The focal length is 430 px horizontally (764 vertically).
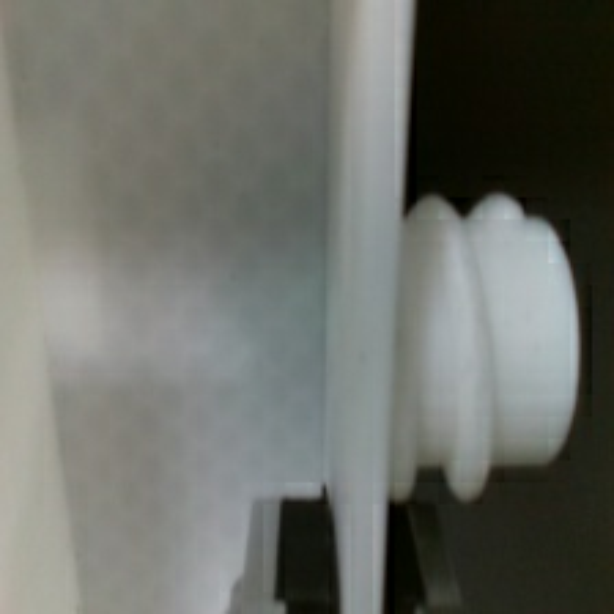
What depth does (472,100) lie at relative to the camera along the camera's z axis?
3.49 inches

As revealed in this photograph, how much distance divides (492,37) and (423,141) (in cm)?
1.7

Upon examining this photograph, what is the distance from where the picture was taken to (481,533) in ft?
0.368

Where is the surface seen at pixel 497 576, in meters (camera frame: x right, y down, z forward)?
(0.050, 0.041, 0.116)

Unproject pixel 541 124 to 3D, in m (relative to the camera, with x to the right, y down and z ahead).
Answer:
(0.048, -0.021, 0.091)

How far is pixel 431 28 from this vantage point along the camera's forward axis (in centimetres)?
8.5

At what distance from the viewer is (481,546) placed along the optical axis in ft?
0.371

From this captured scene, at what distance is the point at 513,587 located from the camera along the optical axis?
117 mm

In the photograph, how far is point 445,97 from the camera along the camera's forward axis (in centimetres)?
8.8

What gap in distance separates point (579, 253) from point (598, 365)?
0.73 inches

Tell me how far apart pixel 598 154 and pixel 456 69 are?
3.4 cm

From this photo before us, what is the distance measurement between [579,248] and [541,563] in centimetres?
5.0

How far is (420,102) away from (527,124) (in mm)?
23

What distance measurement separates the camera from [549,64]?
0.289 feet

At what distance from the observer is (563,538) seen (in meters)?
0.114

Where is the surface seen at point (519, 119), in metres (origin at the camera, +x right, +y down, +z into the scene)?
(0.043, -0.021, 0.090)

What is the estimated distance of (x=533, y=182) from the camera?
93 millimetres

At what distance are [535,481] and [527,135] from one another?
5.0 cm
